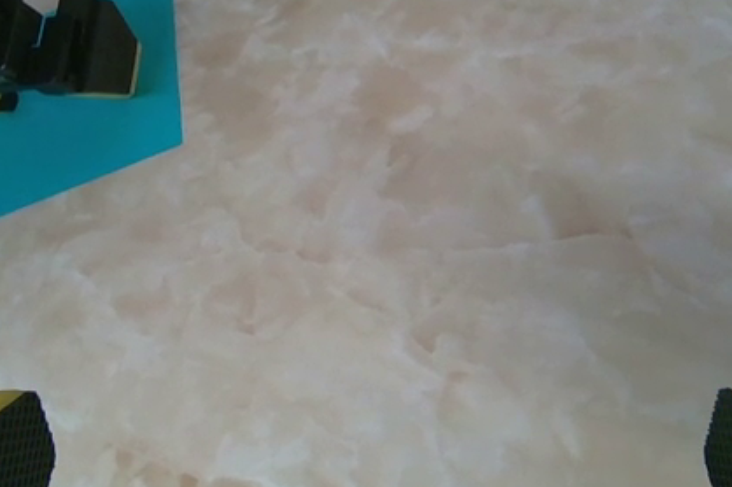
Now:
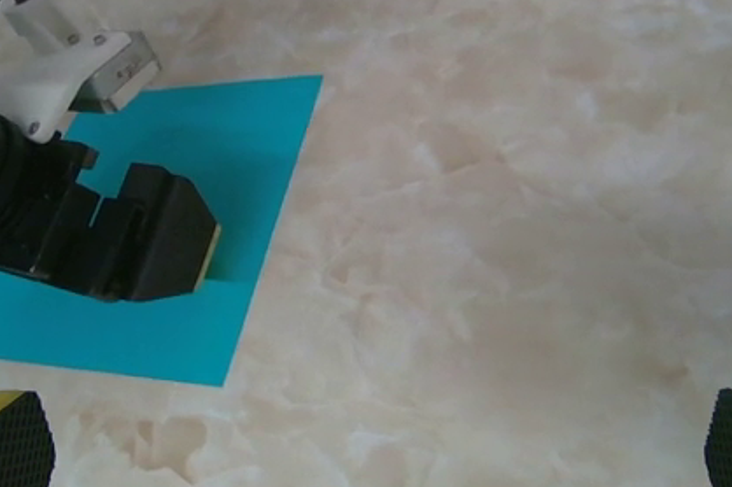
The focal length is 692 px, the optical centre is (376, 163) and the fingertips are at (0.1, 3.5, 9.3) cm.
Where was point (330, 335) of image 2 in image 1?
[409, 415]
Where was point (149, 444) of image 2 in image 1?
out of view
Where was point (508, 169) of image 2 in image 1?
[636, 247]
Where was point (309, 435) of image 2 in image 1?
out of view
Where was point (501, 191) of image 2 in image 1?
[626, 274]
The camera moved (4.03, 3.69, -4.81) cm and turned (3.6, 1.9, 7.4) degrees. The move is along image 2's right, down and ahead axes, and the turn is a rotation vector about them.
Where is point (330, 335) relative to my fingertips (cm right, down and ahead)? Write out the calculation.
Match in image 1: (409, 415)
Lens distortion: small
Corrected for the turn = (409, 415) rotated by (-3.6, -1.9, -7.4) degrees = (422, 460)
Disparity in y = 460 - 335 = 125 px
Pixels from centre = 460 - 163 = 297 px
Depth = (focal length · move down - pixels from centre · move ahead) / disparity = (692 · 3.69 - 297 · (-4.81)) / 125 = (2553.48 - (-1428.57)) / 125 = 3982.05 / 125 = 31.9 cm
Right of the camera = (x - centre x) · depth / focal length = (330 - 376) · 31.9 / 692 = -2.1 cm
Down from the camera = (y - centre y) · depth / focal length = (335 - 163) · 31.9 / 692 = 7.9 cm
From the fingertips = (right, down, depth) - fingertips = (-2.1, 7.9, 31.9) - (0.1, 3.5, 9.3) = (-2.2, 4.4, 22.6) cm
Between the fingers? no
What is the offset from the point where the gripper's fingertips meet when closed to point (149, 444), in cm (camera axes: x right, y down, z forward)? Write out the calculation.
Match in image 1: out of view, so can't triangulate
Depth ≈ 31.9 cm
Right of the camera ≈ -10.6 cm
Down from the camera ≈ 13.1 cm
From the fingertips = (right, down, depth) - fingertips = (-10.6, 13.1, 31.9) - (0.1, 3.5, 9.3) = (-10.7, 9.6, 22.6) cm
Between the fingers? no
